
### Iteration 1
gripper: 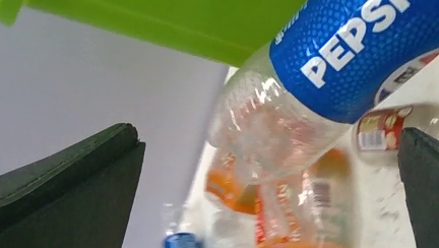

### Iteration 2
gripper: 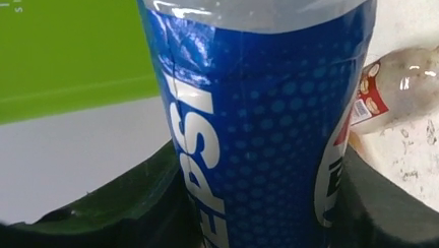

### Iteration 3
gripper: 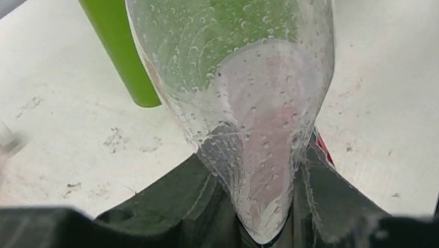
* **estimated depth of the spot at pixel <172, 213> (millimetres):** 81
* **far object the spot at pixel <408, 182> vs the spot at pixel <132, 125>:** spot at pixel <132, 125>
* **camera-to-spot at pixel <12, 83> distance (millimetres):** 631
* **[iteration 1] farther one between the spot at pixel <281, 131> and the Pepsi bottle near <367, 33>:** spot at pixel <281, 131>
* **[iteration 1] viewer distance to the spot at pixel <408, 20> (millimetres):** 153
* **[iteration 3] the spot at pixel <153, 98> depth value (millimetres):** 544
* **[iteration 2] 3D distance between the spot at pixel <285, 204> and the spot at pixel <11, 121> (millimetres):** 389
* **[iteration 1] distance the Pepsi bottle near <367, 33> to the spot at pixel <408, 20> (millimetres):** 16
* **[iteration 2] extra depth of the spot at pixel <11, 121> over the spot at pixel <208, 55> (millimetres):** 356
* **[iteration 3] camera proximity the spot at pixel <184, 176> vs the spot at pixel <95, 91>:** spot at pixel <184, 176>
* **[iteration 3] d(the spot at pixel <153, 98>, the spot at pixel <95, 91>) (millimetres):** 94
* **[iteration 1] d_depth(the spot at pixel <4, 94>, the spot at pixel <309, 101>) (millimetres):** 492
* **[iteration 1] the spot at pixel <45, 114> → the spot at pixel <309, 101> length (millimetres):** 602
